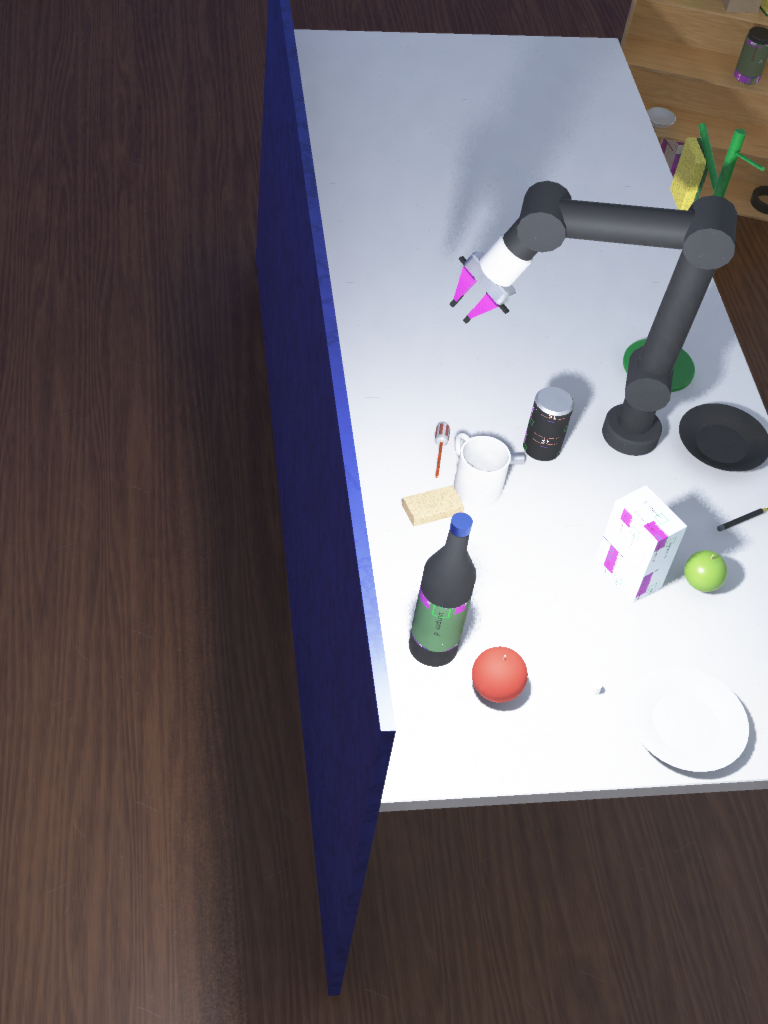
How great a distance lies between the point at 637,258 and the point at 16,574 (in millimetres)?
1436

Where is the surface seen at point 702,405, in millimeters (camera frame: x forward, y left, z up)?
(2561, -568, 190)

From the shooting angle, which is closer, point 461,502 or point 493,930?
point 461,502

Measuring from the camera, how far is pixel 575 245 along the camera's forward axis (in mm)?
2849

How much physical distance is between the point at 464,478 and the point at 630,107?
1256 millimetres

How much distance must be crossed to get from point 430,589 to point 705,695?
1.555ft

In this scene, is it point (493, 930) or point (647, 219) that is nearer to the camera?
point (647, 219)

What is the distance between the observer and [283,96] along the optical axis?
9.518 feet

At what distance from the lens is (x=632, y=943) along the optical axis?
2.635 m

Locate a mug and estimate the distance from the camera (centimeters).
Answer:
(480, 469), 242.7 centimeters

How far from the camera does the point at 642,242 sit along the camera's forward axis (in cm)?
219.4

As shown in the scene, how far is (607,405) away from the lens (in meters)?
2.567

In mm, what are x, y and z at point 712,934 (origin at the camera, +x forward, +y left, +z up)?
(2664, -610, -784)

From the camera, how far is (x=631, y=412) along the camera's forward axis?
8.024 feet

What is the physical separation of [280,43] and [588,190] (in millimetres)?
700

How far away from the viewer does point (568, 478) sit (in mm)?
2442

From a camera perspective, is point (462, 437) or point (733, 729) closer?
point (733, 729)

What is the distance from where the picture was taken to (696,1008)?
8.427ft
